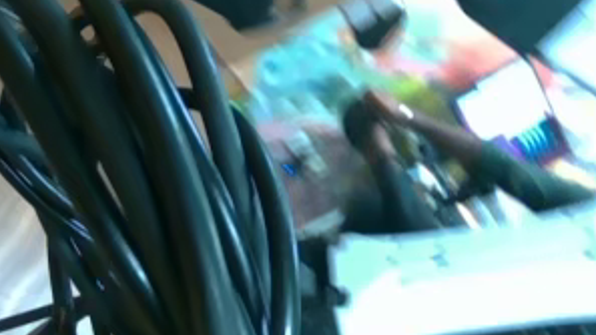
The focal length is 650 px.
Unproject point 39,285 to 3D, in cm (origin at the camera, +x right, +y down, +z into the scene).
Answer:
(-17.0, 7.7, 42.3)

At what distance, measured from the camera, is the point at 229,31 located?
0.902 meters

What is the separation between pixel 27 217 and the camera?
1.436 feet

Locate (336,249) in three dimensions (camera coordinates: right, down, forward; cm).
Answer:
(2.4, 5.2, 41.6)

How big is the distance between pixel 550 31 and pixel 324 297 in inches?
8.21

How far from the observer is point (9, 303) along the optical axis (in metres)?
0.394

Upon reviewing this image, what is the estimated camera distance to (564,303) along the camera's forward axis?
1.295ft

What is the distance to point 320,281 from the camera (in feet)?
1.339

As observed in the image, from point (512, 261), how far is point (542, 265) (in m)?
0.017

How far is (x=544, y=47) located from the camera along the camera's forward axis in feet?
0.915

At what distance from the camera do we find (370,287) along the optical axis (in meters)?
0.399

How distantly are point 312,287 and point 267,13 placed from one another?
267 millimetres

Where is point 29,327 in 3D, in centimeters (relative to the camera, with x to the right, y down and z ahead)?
(-16.7, 9.9, 40.0)

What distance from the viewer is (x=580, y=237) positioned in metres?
0.396

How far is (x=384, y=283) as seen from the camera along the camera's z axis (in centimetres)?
39.9
